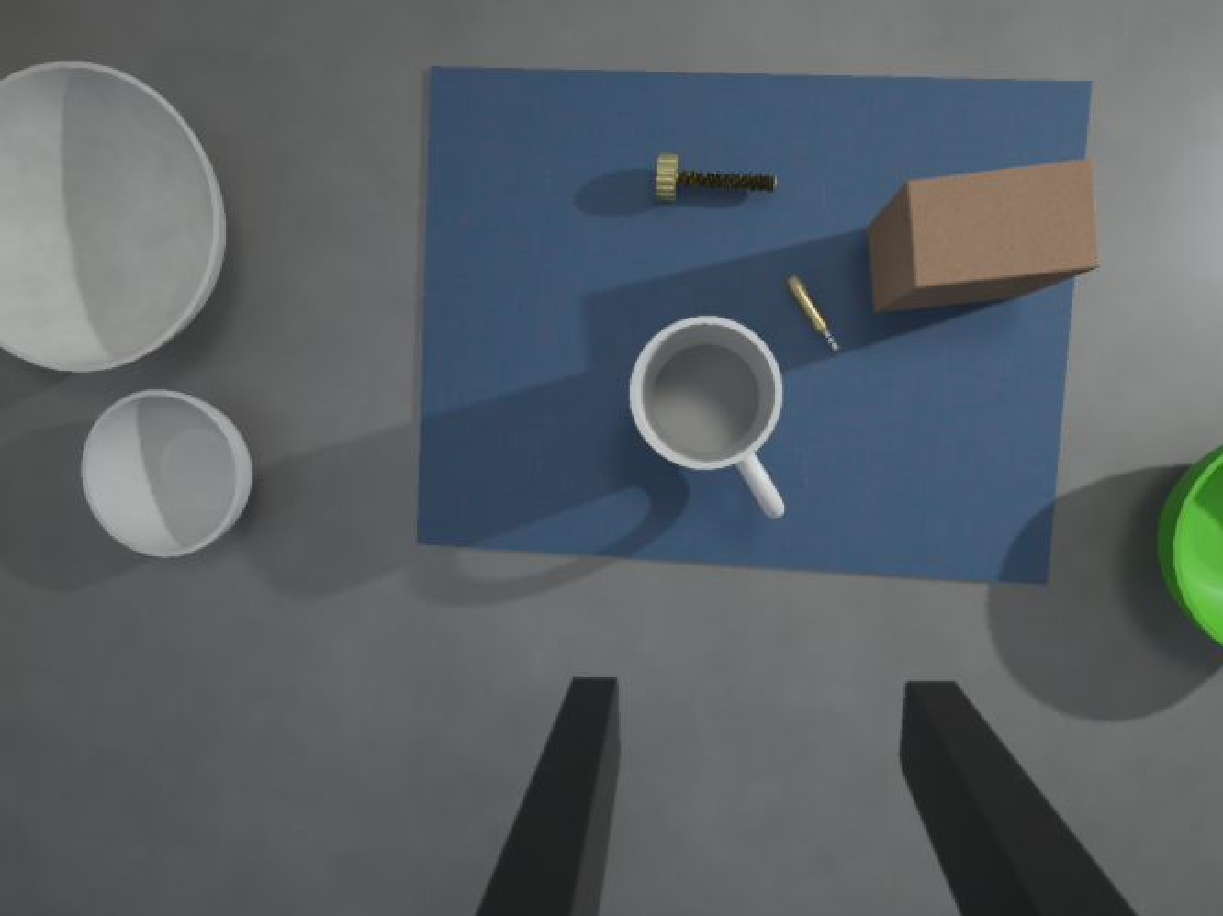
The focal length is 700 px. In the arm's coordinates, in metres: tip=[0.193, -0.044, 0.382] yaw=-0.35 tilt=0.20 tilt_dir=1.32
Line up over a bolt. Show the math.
Bolt: pixel (702, 178)
Going straight down, the gripper lands at: (719, 493)
Offset right in the picture ≈ -0.008 m
Offset up in the picture ≈ 0.172 m
Picture right, in the arm's axes = (cos(yaw), sin(yaw)) = (cos(-0.35), sin(-0.35)) = (0.939, -0.343)
Picture up, in the arm's axes = (-sin(yaw), cos(yaw)) = (0.343, 0.939)
Move = offset right * picture right + offset up * picture up = -0.008 * (0.939, -0.343) + 0.172 * (0.343, 0.939) = (0.051, 0.164) m
Goal = tip + move = (0.193, -0.044) + (0.051, 0.164) = (0.244, 0.120) m
Length of the move = sqrt(0.051^2 + 0.164^2) = 0.172 m
Lined up before moving (within 0.02 m)? 0.172 >= 0.02, so no
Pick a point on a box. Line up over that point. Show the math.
Box: pixel (983, 235)
Going straight down, the gripper lands at: (719, 493)
Offset right in the picture ≈ 0.115 m
Offset up in the picture ≈ 0.123 m
Picture right, in the arm's axes = (cos(yaw), sin(yaw)) = (cos(-0.35), sin(-0.35)) = (0.939, -0.343)
Picture up, in the arm's axes = (-sin(yaw), cos(yaw)) = (0.343, 0.939)
Move = offset right * picture right + offset up * picture up = 0.115 * (0.939, -0.343) + 0.123 * (0.343, 0.939) = (0.150, 0.076) m
Goal = tip + move = (0.193, -0.044) + (0.150, 0.076) = (0.343, 0.032) m
Length of the move = sqrt(0.150^2 + 0.076^2) = 0.168 m
Lined up before moving (within 0.02 m)? 0.168 >= 0.02, so no
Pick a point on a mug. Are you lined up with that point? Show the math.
Mug: pixel (709, 399)
Going straight down, the gripper lands at: (719, 493)
Offset right in the picture ≈ -0.006 m
Offset up in the picture ≈ 0.053 m
Picture right, in the arm's axes = (cos(yaw), sin(yaw)) = (cos(-0.35), sin(-0.35)) = (0.939, -0.343)
Picture up, in the arm's axes = (-sin(yaw), cos(yaw)) = (0.343, 0.939)
Move = offset right * picture right + offset up * picture up = -0.006 * (0.939, -0.343) + 0.053 * (0.343, 0.939) = (0.013, 0.052) m
Goal = tip + move = (0.193, -0.044) + (0.013, 0.052) = (0.206, 0.008) m
Length of the move = sqrt(0.013^2 + 0.052^2) = 0.054 m
Lined up (within 0.02 m)? 0.054 >= 0.02, so no
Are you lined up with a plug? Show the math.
Plug: pixel (810, 309)
Going straight down, the gripper lands at: (719, 493)
Offset right in the picture ≈ 0.050 m
Offset up in the picture ≈ 0.102 m
Picture right, in the arm's axes = (cos(yaw), sin(yaw)) = (cos(-0.35), sin(-0.35)) = (0.939, -0.343)
Picture up, in the arm's axes = (-sin(yaw), cos(yaw)) = (0.343, 0.939)
Move = offset right * picture right + offset up * picture up = 0.050 * (0.939, -0.343) + 0.102 * (0.343, 0.939) = (0.082, 0.079) m
Goal = tip + move = (0.193, -0.044) + (0.082, 0.079) = (0.275, 0.035) m
Length of the move = sqrt(0.082^2 + 0.079^2) = 0.114 m
Lined up (within 0.02 m)? 0.114 >= 0.02, so no
